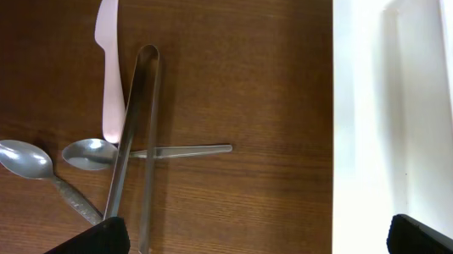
Operator: How far from the tips of my gripper is the spoon at pixel (x=25, y=159)?
A) 6 inches B) 4 inches C) 9 inches
Robot: C
Operator: Do we move right or left to line up with the pale plastic knife at pixel (x=108, y=14)?
A) right B) left
Robot: B
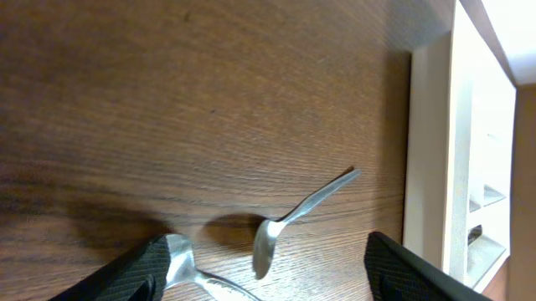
Operator: How far from the tips of my gripper is the spoon at pixel (x=270, y=228)?
A) 1 inch B) 3 inches C) 6 inches
Robot: B
